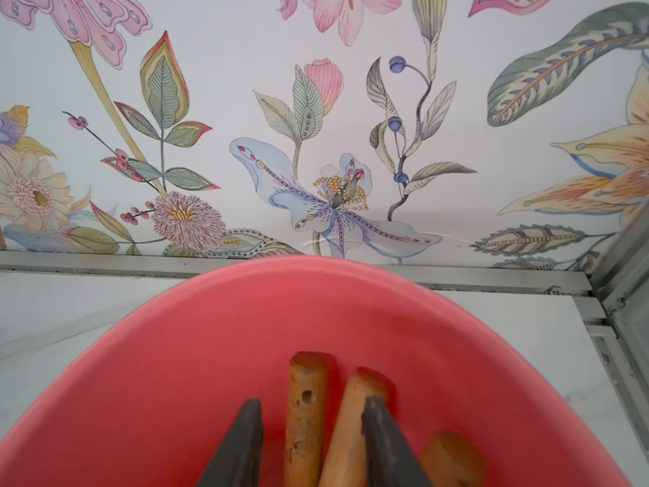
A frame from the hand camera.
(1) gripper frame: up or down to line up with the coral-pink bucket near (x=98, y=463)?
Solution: down
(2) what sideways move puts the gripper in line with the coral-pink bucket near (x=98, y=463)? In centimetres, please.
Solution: left 8.8 cm
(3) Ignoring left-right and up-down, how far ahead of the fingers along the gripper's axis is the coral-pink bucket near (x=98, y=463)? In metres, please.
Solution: 0.019 m
